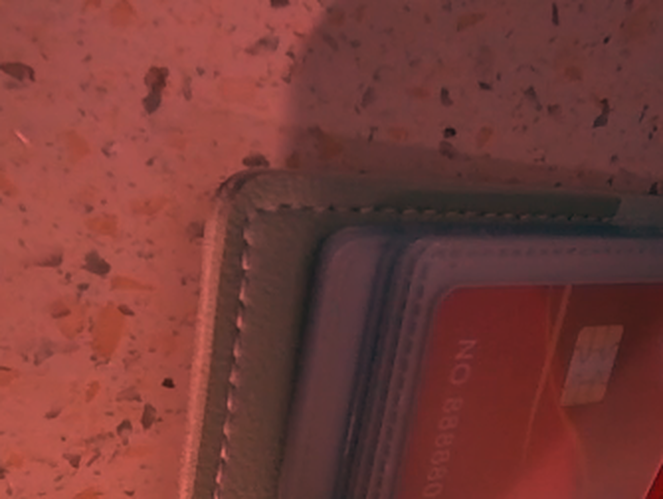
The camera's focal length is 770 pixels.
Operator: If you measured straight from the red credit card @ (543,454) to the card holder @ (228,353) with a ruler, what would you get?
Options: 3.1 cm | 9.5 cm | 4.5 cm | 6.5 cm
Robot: 4.5 cm
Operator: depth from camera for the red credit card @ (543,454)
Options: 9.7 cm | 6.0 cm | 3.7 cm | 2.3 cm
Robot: 9.7 cm
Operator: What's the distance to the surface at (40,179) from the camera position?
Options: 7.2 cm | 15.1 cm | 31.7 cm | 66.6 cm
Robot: 7.2 cm
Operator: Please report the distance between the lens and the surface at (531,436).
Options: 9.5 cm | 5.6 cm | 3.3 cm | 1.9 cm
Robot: 9.5 cm
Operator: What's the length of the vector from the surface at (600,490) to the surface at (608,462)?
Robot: 0.5 cm
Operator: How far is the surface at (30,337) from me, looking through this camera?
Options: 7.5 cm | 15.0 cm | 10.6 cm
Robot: 7.5 cm
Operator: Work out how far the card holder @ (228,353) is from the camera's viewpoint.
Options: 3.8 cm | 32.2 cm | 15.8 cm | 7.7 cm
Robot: 7.7 cm
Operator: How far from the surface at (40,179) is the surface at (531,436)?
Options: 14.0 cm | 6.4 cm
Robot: 6.4 cm
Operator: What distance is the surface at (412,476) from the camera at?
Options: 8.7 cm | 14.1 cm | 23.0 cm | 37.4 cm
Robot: 8.7 cm
